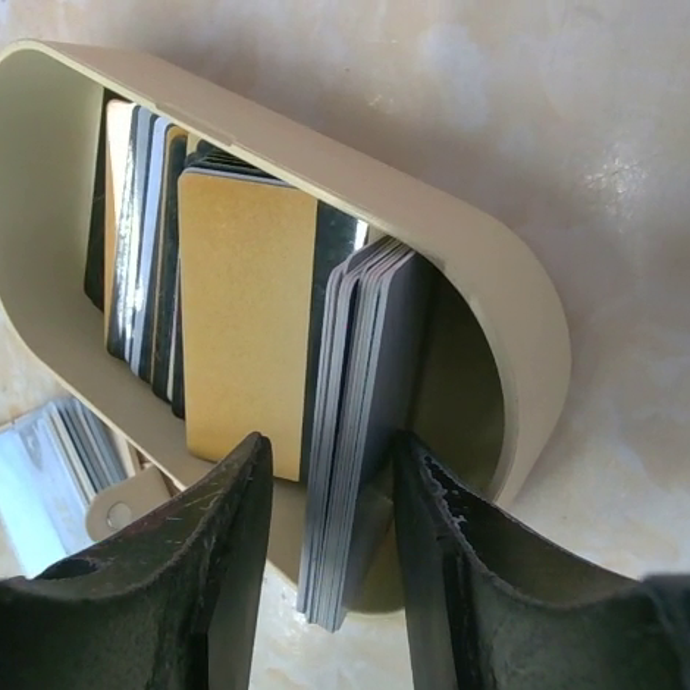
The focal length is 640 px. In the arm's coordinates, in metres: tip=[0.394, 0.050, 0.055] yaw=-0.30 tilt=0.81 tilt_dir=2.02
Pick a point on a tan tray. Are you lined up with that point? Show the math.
Tan tray: pixel (27, 160)
Where the gripper would land if lowered vertically: (333, 444)
Gap right in the picture ≈ -0.133 m
Gap up in the picture ≈ 0.062 m
Picture right, in the arm's axes = (cos(yaw), sin(yaw)) = (cos(-0.30), sin(-0.30)) = (0.955, -0.296)
Picture up, in the arm's axes = (-sin(yaw), cos(yaw)) = (0.296, 0.955)
Move = gap right × picture right + gap up × picture up = -0.133 × (0.955, -0.296) + 0.062 × (0.296, 0.955) = (-0.109, 0.099) m
Target = tip + move = (0.394, 0.050) + (-0.109, 0.099) = (0.285, 0.149) m
Length of the move = √((-0.109)² + 0.099²) = 0.147 m
Lined up (within 0.02 m)? 0.147 ≥ 0.02, so no
